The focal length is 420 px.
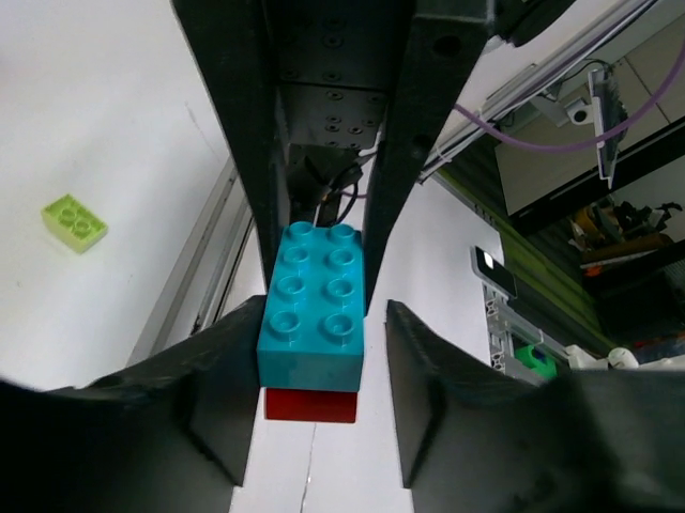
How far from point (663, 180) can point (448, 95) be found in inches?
191.45

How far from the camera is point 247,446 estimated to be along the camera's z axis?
123 millimetres

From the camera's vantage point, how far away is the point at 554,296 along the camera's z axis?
3570mm

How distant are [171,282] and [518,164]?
3.98 meters

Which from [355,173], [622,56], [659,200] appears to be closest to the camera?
[355,173]

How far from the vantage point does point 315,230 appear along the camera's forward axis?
16.8 cm

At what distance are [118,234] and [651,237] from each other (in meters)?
4.82

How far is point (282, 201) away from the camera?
0.16 metres

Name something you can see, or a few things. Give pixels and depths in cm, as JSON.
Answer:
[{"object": "red brick", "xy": [310, 405], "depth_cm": 14.0}, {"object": "teal brick", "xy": [314, 315], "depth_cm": 13.4}]

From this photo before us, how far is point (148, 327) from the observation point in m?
0.41

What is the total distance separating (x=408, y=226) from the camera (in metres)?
0.81

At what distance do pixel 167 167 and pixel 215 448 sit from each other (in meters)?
0.48

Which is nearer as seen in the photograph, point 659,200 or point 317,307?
point 317,307

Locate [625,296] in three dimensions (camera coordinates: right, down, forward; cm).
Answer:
(273.7, 34.9, 402.1)

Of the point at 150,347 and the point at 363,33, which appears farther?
the point at 150,347

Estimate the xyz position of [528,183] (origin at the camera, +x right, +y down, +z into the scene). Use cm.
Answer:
(163.3, -68.0, 367.8)

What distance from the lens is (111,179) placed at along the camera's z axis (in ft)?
1.50

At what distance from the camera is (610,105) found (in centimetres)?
68.1
